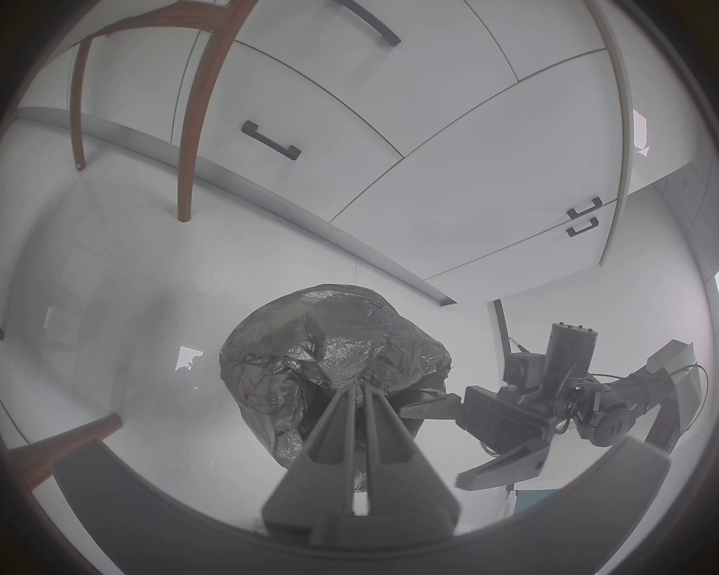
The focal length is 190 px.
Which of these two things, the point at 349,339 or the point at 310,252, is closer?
the point at 349,339

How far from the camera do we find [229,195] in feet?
1.28

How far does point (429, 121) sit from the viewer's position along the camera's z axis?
0.22m

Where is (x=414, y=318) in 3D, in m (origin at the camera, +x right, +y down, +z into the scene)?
(0.225, 0.117, 0.761)

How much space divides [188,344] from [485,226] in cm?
66.2

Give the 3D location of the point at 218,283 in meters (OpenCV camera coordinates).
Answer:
(-0.276, -0.011, 0.330)

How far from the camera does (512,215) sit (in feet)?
1.18

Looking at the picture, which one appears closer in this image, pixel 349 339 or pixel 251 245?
pixel 349 339

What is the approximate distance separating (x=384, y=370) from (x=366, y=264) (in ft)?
1.65

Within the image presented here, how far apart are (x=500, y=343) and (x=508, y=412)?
2.40 metres

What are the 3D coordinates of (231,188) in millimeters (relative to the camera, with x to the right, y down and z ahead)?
(-303, -240, 379)

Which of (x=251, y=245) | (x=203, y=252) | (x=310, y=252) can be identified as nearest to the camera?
(x=203, y=252)

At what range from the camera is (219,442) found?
0.23 metres

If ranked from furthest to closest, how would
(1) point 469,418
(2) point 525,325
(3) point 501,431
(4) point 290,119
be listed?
(2) point 525,325 → (4) point 290,119 → (1) point 469,418 → (3) point 501,431

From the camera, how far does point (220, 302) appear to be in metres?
0.32

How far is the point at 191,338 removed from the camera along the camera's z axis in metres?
0.27

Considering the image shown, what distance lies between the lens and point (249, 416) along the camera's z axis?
5.55 inches

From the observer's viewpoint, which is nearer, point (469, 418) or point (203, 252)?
point (469, 418)

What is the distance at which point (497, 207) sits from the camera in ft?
1.14

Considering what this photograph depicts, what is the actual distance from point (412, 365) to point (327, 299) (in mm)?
114

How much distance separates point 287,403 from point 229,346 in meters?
0.08

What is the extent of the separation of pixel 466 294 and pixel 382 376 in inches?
28.24

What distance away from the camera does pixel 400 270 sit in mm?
696
